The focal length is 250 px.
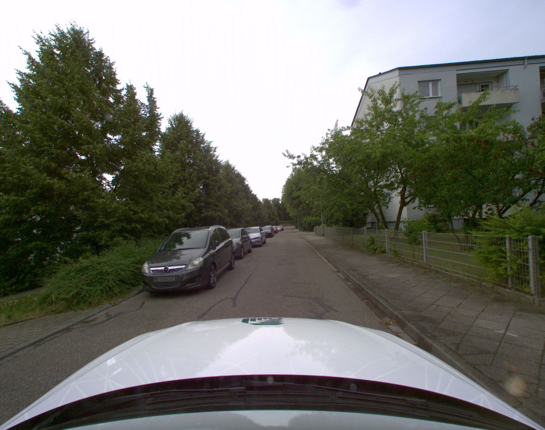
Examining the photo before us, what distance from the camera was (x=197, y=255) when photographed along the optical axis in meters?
5.86

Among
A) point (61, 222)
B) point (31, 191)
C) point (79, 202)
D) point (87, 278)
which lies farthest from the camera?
point (61, 222)

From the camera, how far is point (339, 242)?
16.6 m

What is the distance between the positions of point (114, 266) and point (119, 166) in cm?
532

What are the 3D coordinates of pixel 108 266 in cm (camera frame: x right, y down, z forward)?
(-417, 131, 610)

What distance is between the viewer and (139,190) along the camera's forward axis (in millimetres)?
10227

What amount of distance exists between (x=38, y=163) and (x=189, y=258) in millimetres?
6554

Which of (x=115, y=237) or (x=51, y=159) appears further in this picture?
(x=51, y=159)

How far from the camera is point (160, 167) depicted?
948 centimetres

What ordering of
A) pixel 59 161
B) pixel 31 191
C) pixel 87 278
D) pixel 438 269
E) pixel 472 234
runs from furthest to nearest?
pixel 59 161 → pixel 31 191 → pixel 438 269 → pixel 87 278 → pixel 472 234

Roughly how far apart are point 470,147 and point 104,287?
10.7m

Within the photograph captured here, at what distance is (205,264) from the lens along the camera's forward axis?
6.00 metres

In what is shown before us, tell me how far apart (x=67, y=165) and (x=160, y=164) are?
316cm

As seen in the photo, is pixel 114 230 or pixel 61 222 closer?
pixel 114 230

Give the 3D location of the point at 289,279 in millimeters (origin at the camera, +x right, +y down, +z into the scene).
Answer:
(454, 1753, 6860)

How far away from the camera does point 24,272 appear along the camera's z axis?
840 centimetres

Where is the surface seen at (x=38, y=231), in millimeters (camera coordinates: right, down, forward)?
(-8411, 578, 8500)

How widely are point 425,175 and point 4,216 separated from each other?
1364 centimetres

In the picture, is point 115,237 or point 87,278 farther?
point 115,237

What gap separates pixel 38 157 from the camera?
8.59m

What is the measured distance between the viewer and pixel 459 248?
18.1 ft

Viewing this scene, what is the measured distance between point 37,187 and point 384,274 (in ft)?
33.6

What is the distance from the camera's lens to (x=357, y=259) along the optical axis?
30.6 ft
